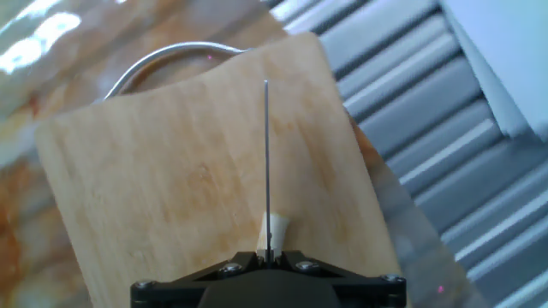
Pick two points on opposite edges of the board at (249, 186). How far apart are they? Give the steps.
Real size ~ 23.3 cm
Opposite edges: (74, 246), (359, 149)
Size in pixels = sqrt((359 - 74)**2 + (246 - 149)**2) = 301 px
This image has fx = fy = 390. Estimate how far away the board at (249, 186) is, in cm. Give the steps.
Depth = focal length * real size / size in pixels = 390 * 23.3 / 301 = 30.2 cm
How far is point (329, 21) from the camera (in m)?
0.324
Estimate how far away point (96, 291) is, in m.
0.300
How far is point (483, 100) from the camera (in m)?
0.332
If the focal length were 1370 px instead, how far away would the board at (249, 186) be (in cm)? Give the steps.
Depth = focal length * real size / size in pixels = 1370 * 23.3 / 301 = 106.0 cm
